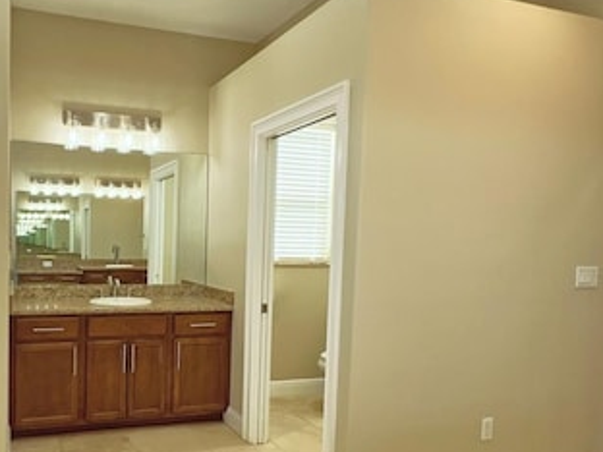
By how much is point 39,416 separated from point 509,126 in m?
3.31

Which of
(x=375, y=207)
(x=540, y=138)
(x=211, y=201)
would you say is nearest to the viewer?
(x=375, y=207)

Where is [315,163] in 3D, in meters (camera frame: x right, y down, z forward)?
(0.06, -0.56, 4.84)

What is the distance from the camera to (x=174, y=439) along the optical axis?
328cm

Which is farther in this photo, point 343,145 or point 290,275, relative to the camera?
point 290,275

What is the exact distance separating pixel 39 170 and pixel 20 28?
1036 mm

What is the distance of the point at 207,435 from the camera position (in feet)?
11.2

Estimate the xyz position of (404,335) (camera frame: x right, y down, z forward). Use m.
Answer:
(0.48, 0.56, 2.67)

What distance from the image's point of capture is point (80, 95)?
3583mm

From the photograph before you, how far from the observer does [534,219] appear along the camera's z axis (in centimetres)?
312

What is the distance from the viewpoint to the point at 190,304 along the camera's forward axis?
3.67m

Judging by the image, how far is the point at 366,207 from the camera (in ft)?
8.30

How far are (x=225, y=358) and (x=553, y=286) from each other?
2.11 metres

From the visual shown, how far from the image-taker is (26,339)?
291cm

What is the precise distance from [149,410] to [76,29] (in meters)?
2.93

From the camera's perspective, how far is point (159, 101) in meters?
3.94

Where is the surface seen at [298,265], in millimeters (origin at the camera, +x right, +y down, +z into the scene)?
(-80, 382, 4677)

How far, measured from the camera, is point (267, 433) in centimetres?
351

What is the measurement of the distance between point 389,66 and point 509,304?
56.7 inches

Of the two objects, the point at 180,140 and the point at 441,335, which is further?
the point at 180,140

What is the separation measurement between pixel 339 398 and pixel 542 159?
67.7 inches

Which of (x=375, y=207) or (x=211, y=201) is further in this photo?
(x=211, y=201)

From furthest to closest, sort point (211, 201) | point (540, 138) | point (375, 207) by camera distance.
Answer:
point (211, 201), point (540, 138), point (375, 207)
